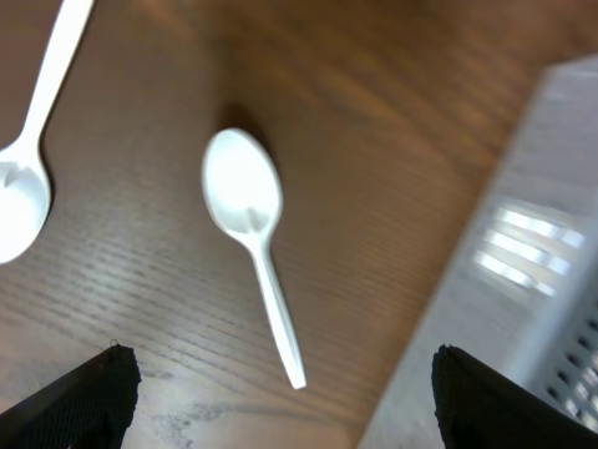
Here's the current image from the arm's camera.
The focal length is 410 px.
Prompt: Is the white spoon at pixel (243, 193) to the gripper's left or to its right?
Response: left

Prompt: Tool tip moves 29 centimetres along its heading. Still short of the white spoon at pixel (243, 193) afterwards? Return a boolean.
Response: false

